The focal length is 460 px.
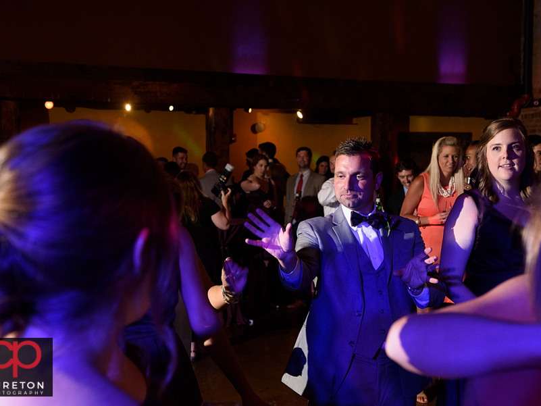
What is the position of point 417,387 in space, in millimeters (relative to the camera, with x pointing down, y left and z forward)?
(693, -551, 1702)

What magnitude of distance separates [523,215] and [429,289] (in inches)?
22.6

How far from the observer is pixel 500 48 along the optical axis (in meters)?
7.77

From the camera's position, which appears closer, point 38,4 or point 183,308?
point 183,308

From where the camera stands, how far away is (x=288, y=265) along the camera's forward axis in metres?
1.59

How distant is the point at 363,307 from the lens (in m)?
1.72

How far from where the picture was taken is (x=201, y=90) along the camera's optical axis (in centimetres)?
643

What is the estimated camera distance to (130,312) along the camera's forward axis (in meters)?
0.71

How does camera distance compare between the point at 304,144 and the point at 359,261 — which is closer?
the point at 359,261

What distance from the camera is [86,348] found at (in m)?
0.65

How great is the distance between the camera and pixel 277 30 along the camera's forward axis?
21.8 ft

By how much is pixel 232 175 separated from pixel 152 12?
9.56 ft

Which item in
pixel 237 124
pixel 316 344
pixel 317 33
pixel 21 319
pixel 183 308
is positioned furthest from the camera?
pixel 237 124

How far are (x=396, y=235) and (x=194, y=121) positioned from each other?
7.08 m

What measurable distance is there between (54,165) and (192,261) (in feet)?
2.91

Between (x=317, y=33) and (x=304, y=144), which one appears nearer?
(x=317, y=33)

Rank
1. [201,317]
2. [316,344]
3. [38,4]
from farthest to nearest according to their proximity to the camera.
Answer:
[38,4]
[316,344]
[201,317]

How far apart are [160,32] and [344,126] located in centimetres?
428

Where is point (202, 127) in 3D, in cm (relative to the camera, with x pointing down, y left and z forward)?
(-140, 126, 851)

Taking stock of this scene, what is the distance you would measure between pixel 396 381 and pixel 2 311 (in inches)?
57.3

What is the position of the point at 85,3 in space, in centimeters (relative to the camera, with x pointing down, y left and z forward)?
(-258, 238, 595)

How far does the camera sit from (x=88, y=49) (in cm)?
599

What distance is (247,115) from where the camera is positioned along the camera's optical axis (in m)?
8.67
